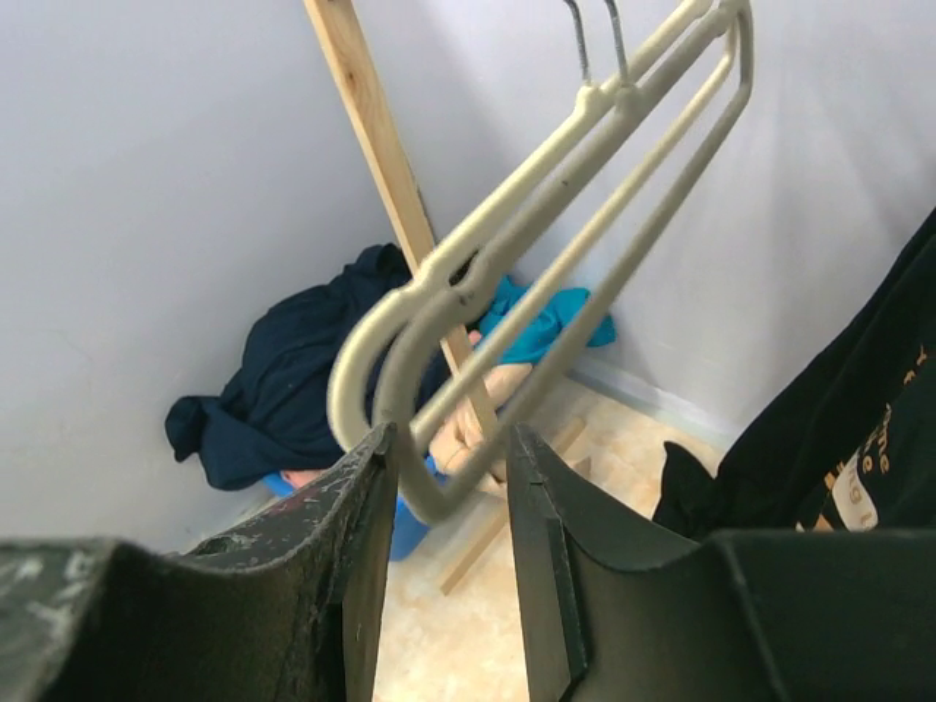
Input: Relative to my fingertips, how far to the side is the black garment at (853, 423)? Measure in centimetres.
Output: 27.2cm right
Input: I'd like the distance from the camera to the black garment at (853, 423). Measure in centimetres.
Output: 39.4cm
